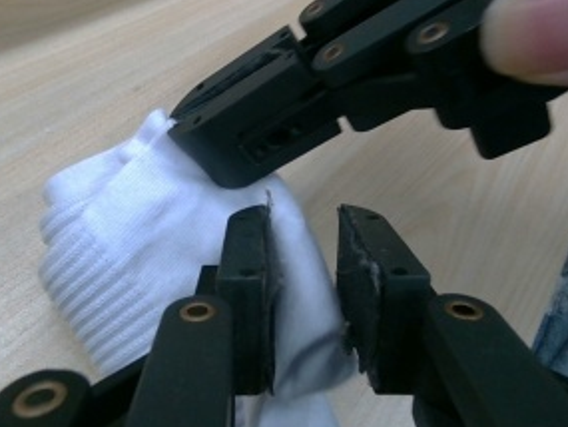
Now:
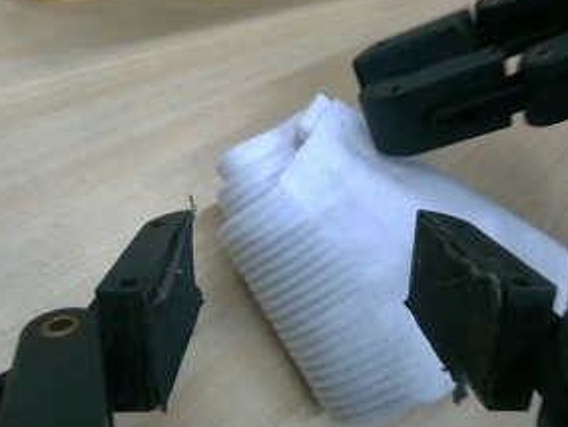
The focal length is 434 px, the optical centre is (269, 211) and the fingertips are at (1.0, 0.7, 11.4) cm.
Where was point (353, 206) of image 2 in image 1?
[176, 242]
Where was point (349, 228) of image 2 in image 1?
[168, 267]
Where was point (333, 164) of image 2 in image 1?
[155, 192]
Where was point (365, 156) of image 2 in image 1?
[200, 185]
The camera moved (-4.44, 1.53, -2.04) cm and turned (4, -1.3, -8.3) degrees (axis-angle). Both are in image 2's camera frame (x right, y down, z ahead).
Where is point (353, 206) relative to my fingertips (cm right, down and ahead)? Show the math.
Match in image 1: (176, 242)
Lens distortion: small
Without the rotation = (176, 242) rotated by (-4, 1.3, 8.3) degrees = (180, 259)
Disparity in x = 180 - 353 = -173 px
Pixels from centre = 180 - 269 = -89 px
Depth = (focal length · move right - pixels from centre · move ahead) / disparity = (434 · (-4.44) - (-89) · (-2.04)) / (-173) = (-1926.96 - 181.56) / (-173) = -2108.52 / (-173) = 12.2 cm
Right of the camera = (x - centre x) · depth / focal length = (353 - 269) · 12.2 / 434 = 2.4 cm
Down from the camera = (y - centre y) · depth / focal length = (206 - 211) · 12.2 / 434 = -0.1 cm
Offset = (right, down, depth) - fingertips = (2.4, -0.1, 12.2) - (1.0, 0.7, 11.4) = (1.4, -0.8, 0.8) cm
Between the fingers? maybe
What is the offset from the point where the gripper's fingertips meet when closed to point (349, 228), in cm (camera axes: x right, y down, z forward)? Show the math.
Match in image 1: (168, 267)
Lens distortion: small
Without the rotation = (168, 267) rotated by (-4, 1.3, 8.3) degrees = (168, 283)
Disparity in x = 168 - 349 = -181 px
Pixels from centre = 168 - 269 = -101 px
Depth = (focal length · move right - pixels from centre · move ahead) / disparity = (434 · (-4.44) - (-101) · (-2.04)) / (-181) = (-1926.96 - 206.04) / (-181) = -2133 / (-181) = 11.8 cm
Right of the camera = (x - centre x) · depth / focal length = (349 - 269) · 11.8 / 434 = 2.2 cm
Down from the camera = (y - centre y) · depth / focal length = (228 - 211) · 11.8 / 434 = 0.5 cm
Offset = (right, down, depth) - fingertips = (2.2, 0.5, 11.8) - (1.0, 0.7, 11.4) = (1.2, -0.2, 0.4) cm
Between the fingers? maybe
